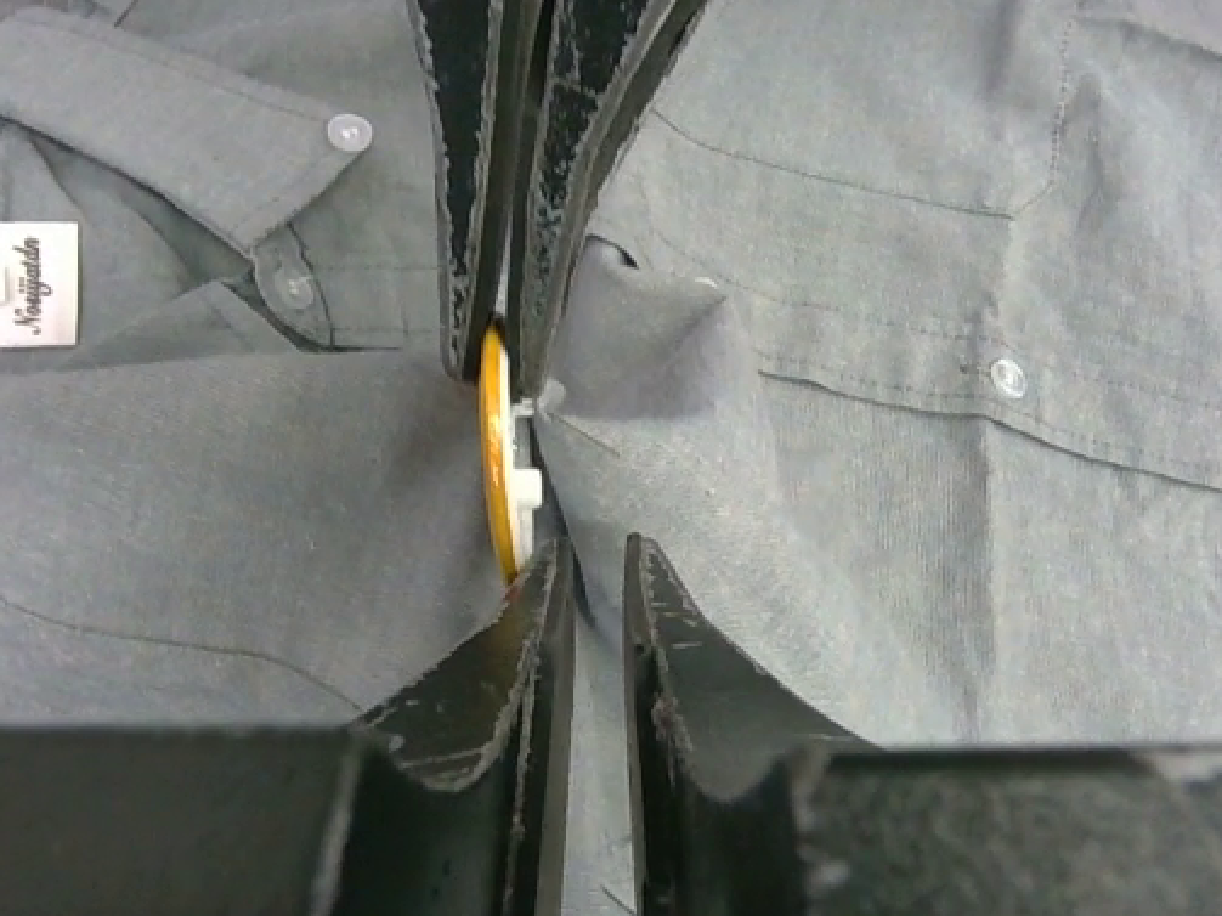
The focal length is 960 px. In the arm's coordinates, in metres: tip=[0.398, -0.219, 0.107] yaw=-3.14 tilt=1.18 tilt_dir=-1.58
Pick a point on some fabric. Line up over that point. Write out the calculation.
Fabric: at (999, 151)
Where the gripper would land: (600, 575)
Error right in the picture ≈ 0.121 m
Error up in the picture ≈ 0.141 m
Picture right, in the arm's axes = (cos(yaw), sin(yaw)) = (cos(-3.14), sin(-3.14)) = (-1.000, -0.002)
Picture up, in the arm's axes = (-sin(yaw), cos(yaw)) = (0.002, -1.000)
Move = error right × picture right + error up × picture up = 0.121 × (-1.000, -0.002) + 0.141 × (0.002, -1.000) = (-0.121, -0.141) m
New position = tip + move = (0.398, -0.219) + (-0.121, -0.141) = (0.277, -0.360) m
Length of the move = √((-0.121)² + (-0.141)²) = 0.186 m
Lined up before the move (within 0.02 m)? 0.186 ≥ 0.02, so no
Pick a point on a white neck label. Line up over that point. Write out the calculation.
White neck label: at (27, 258)
Where the gripper would land: (600, 575)
Error right in the picture ≈ -0.148 m
Error up in the picture ≈ 0.093 m
Picture right, in the arm's axes = (cos(yaw), sin(yaw)) = (cos(-3.14), sin(-3.14)) = (-1.000, -0.002)
Picture up, in the arm's axes = (-sin(yaw), cos(yaw)) = (0.002, -1.000)
Move = error right × picture right + error up × picture up = -0.148 × (-1.000, -0.002) + 0.093 × (0.002, -1.000) = (0.148, -0.093) m
New position = tip + move = (0.398, -0.219) + (0.148, -0.093) = (0.546, -0.312) m
Length of the move = √(0.148² + (-0.093)²) = 0.175 m
Lined up before the move (within 0.02 m)? 0.175 ≥ 0.02, so no
